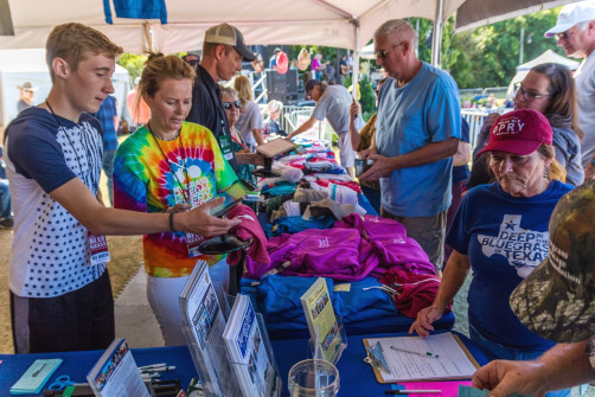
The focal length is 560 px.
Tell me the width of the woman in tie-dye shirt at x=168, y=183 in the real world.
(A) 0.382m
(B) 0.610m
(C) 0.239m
A
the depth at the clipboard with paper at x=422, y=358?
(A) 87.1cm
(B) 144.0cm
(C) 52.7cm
B
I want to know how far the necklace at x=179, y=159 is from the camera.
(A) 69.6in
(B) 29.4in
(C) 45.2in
A
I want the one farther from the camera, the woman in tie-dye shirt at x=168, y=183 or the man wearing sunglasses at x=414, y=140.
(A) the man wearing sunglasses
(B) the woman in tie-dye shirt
A
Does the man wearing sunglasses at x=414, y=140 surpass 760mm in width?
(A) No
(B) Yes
A
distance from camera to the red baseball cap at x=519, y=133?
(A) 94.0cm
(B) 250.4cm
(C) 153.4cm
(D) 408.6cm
C
